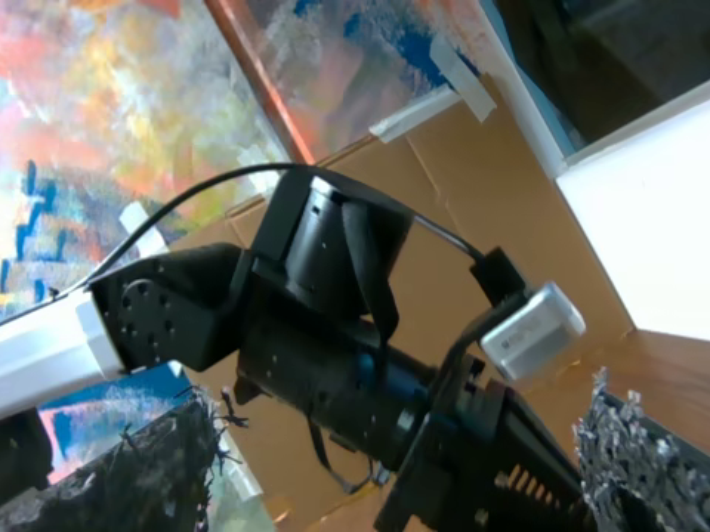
**Question:** Between the surface at (632,175) and the surface at (697,396), which is at greater depth?
**Answer:** The surface at (632,175)

**Question:** The surface at (549,161) and the surface at (298,324): which one is nearer to the camera?
**Answer:** The surface at (298,324)

**Question:** Which one is closer up, the surface at (314,315) or the surface at (354,24)?
**Answer:** The surface at (314,315)

**Question:** Give me the depth of the surface at (249,275).
**Answer:** 25.1 centimeters

**Question:** Say how far the surface at (632,175) is from the surface at (298,324).
**Answer:** 69.8 centimeters

**Question:** Give an estimate of the distance between the surface at (697,396) and the surface at (354,24).
**Answer:** 88.9 centimeters

